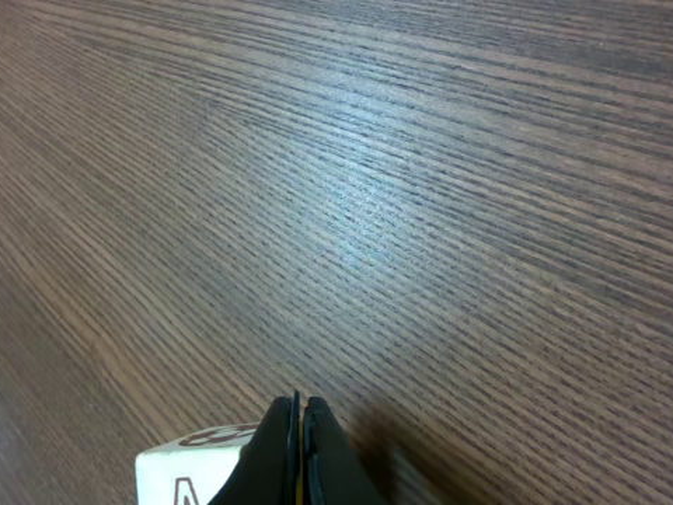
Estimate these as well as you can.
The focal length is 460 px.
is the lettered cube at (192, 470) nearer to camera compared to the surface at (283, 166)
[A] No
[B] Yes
B
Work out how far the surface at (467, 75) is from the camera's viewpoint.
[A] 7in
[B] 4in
B
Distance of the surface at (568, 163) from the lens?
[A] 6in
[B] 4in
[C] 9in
B
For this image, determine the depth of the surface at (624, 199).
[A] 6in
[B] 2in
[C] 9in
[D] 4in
D
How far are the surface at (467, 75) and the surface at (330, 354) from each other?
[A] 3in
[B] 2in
A
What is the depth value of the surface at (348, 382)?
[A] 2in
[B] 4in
B
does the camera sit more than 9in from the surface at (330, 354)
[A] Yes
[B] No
B
